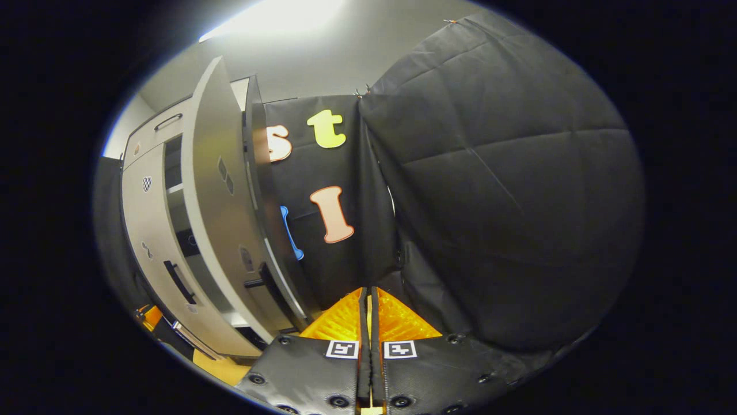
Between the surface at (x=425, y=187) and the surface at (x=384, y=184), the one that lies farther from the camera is the surface at (x=384, y=184).
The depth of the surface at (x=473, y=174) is 47.4cm.
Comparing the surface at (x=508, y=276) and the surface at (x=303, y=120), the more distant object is the surface at (x=303, y=120).
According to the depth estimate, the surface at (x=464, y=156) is 48.0cm from the camera.
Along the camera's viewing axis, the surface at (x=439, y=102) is 47.8cm out.
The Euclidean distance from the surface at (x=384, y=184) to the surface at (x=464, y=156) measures 55.3cm.
